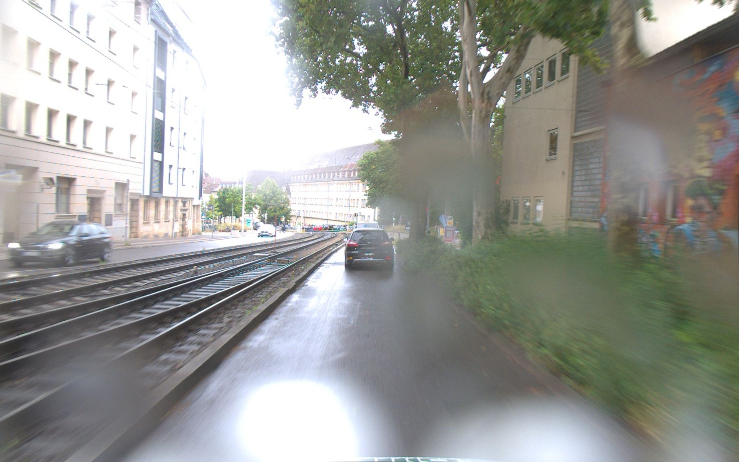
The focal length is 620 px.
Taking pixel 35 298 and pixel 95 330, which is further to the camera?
pixel 35 298

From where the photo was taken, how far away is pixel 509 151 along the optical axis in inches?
1287

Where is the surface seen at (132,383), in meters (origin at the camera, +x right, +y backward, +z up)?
(-2.44, -6.27, -1.50)

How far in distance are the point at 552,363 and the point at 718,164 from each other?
7801mm

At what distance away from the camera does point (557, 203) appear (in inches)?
1036

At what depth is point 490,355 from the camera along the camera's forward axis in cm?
759

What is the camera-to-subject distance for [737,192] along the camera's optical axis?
11221mm

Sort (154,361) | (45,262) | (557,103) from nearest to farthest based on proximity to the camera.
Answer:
1. (154,361)
2. (45,262)
3. (557,103)

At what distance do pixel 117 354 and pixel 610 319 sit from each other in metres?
5.61

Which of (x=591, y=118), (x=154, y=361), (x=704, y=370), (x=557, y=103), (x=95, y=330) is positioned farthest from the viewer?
(x=557, y=103)

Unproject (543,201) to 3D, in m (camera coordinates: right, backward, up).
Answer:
(7.51, -27.76, 1.09)

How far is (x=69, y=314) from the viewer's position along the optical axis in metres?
9.93

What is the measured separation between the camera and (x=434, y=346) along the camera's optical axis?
829cm

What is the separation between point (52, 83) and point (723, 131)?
102 ft

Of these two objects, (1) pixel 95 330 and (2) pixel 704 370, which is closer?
(2) pixel 704 370

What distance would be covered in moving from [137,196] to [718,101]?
40523 mm

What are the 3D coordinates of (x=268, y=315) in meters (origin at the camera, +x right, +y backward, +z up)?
(-1.83, -10.60, -1.44)

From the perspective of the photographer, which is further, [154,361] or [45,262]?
[45,262]

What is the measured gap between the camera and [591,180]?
23.6 m

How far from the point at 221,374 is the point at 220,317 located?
4182 millimetres

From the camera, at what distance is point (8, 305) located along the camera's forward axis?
10.2 m

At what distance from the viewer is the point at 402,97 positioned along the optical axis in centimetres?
2529

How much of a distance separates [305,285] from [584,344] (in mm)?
12006
